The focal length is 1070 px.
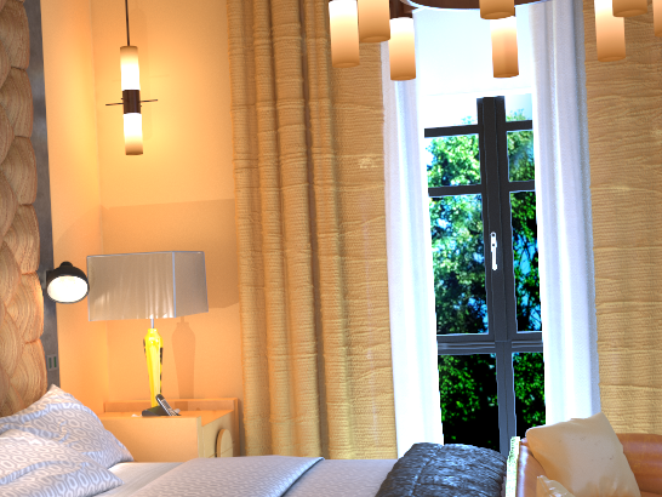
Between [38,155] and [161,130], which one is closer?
[38,155]

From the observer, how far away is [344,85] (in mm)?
5141

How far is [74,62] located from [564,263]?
8.43ft

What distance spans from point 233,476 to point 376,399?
5.12 ft

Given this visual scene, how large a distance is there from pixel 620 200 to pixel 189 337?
219 cm

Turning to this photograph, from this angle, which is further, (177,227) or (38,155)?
(177,227)

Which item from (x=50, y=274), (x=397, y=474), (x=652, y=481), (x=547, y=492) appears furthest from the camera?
(x=50, y=274)

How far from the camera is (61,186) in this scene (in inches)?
200

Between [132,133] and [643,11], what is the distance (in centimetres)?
295

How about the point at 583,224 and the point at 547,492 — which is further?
the point at 583,224

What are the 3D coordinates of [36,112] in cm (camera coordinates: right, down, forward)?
(-131, -61, 474)

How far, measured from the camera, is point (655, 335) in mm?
4913

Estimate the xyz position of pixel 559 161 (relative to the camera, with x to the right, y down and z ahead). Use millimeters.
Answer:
(1035, -393, 4972)

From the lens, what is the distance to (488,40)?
540 cm

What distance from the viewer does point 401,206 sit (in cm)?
510

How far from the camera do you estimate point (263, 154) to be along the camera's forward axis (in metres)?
5.15

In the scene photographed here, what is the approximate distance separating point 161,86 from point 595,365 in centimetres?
253

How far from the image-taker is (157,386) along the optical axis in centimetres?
497

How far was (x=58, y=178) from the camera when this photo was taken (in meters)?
5.06

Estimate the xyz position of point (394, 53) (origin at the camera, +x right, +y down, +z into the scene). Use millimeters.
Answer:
(213, -656, 3663)

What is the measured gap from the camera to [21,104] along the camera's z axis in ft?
14.7

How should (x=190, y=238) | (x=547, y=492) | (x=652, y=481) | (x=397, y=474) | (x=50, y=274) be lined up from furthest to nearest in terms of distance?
(x=190, y=238) → (x=50, y=274) → (x=652, y=481) → (x=397, y=474) → (x=547, y=492)

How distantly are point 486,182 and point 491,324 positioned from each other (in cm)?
71
